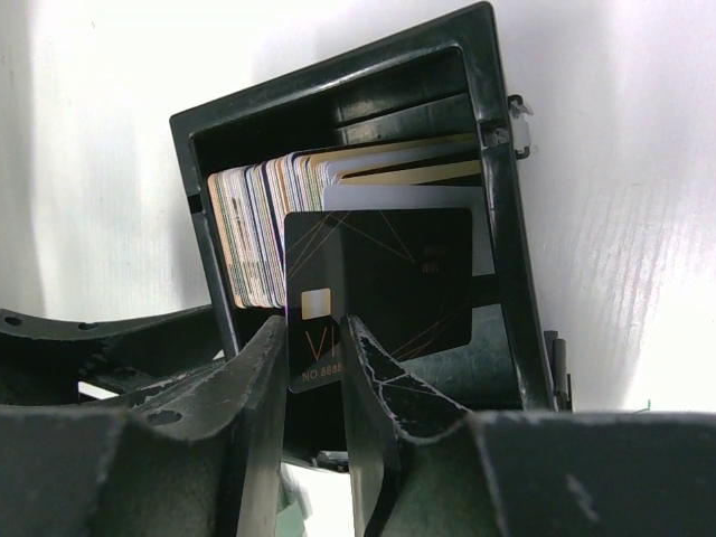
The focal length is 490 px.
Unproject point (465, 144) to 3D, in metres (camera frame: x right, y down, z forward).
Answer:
(0.039, -0.045, 0.181)

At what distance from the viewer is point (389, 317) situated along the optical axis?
0.539 feet

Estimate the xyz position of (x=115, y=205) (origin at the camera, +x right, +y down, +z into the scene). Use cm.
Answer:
(-15.7, -4.1, 30.1)

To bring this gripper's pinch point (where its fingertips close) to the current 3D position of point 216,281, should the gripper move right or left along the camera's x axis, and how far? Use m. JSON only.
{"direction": "left", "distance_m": 0.041}

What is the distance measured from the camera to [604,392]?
0.706ft

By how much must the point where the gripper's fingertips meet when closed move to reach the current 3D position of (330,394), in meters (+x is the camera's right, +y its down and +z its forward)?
(0.001, 0.042, 0.078)

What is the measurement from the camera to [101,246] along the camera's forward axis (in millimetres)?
314

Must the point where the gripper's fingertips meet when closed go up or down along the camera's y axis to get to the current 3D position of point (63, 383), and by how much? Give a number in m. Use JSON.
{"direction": "down", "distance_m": 0.038}

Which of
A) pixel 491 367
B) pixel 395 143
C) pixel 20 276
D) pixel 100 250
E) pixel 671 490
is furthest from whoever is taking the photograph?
pixel 20 276

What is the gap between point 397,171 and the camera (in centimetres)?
16.8

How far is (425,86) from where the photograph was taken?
6.66 inches

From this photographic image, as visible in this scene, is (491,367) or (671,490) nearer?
(671,490)

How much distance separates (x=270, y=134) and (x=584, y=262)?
13.8 cm

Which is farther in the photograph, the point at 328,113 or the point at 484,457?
the point at 328,113

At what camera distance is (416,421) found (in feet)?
0.237

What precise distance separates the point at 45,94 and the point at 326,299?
0.281m

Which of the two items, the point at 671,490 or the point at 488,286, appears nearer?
the point at 671,490

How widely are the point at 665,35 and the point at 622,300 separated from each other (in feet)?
0.324

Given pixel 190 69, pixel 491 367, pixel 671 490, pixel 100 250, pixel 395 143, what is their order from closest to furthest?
pixel 671 490, pixel 395 143, pixel 491 367, pixel 190 69, pixel 100 250

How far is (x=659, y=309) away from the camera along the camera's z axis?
0.657 ft

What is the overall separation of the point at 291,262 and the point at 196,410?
0.228 feet

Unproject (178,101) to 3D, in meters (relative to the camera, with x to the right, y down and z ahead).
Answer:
(-0.101, -0.094, 0.265)

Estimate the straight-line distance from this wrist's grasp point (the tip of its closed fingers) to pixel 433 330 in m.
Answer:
0.050

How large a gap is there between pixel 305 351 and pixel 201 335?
0.120 metres

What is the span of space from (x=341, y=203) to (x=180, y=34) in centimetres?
16.7

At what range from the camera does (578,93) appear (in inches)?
7.63

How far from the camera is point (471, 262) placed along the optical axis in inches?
7.17
